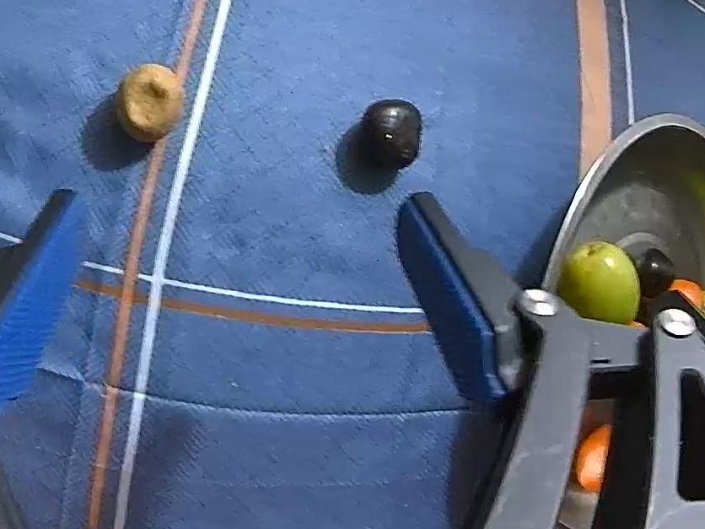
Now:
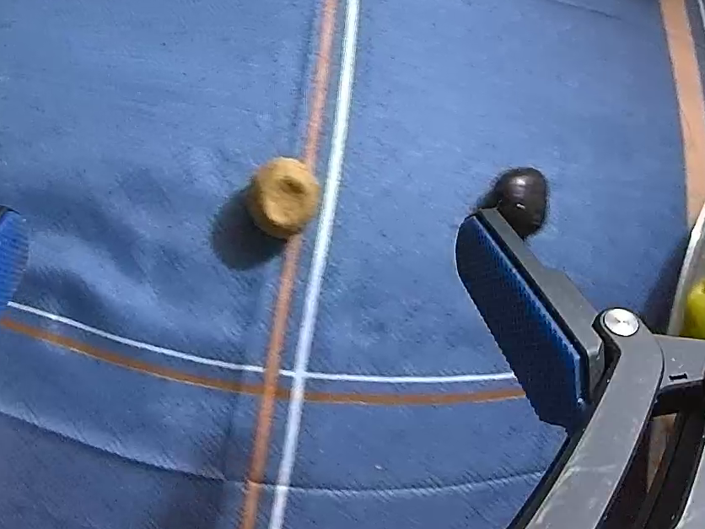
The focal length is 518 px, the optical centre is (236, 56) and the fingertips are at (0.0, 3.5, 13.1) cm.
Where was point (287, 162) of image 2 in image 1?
[155, 68]
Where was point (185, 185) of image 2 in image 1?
[60, 85]
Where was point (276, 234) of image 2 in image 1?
[138, 138]
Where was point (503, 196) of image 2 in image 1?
[373, 124]
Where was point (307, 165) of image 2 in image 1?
[177, 74]
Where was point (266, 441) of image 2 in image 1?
[124, 345]
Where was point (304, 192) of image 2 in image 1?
[167, 98]
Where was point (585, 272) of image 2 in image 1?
[463, 217]
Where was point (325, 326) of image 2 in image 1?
[184, 234]
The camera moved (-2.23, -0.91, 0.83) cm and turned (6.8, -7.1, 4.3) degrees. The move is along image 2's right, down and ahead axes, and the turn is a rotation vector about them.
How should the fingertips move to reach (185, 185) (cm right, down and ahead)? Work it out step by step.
Match in image 1: (60, 85)
Lens distortion: too large to triangulate
Depth ≈ 18.2 cm
Right of the camera = (x − centre x) × depth / focal length = (185 − 236) × 18.2 / 518 = -1.8 cm
Down from the camera = (y − centre y) × depth / focal length = (185 − 56) × 18.2 / 518 = 4.5 cm
Offset = (right, down, depth) − fingertips = (-1.8, 4.5, 18.2) − (0.0, 3.5, 13.1) = (-1.8, 1.0, 5.1) cm
Would closing now pinch that exact spot? no
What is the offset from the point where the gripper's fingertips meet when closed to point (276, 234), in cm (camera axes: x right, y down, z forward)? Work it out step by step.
Match in image 1: (138, 138)
Lens distortion: small
With the camera's turn undone = (138, 138) rotated by (-6.8, 7.1, -4.3) degrees = (210, 206)
Disparity in x = 210 − 276 = -66 px
Pixels from centre = 210 − 236 = -26 px
Depth = (focal length × move right − pixels from centre × move ahead) / disparity = (518 × (-2.23) − (-26) × 0.83) / (-66) = (-1155.14 − (-21.58)) / (-66) = -1133.56 / (-66) = 17.2 cm
Right of the camera ≈ 1.4 cm
Down from the camera ≈ 6.2 cm
Offset = (right, down, depth) − fingertips = (1.4, 6.2, 17.2) − (0.0, 3.5, 13.1) = (1.4, 2.7, 4.1) cm
Would closing now pinch that exact spot? no
